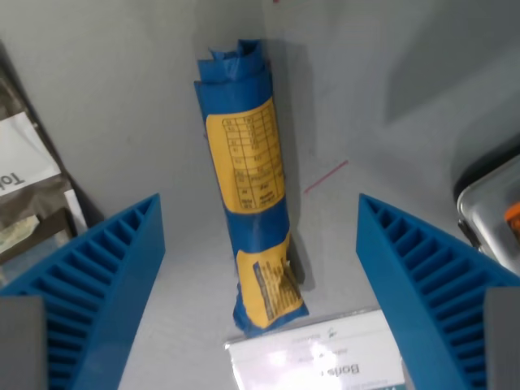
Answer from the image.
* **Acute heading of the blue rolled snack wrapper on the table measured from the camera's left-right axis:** 80°
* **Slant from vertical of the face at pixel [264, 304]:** 85°
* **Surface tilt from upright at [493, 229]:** 84°
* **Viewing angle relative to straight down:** 24°
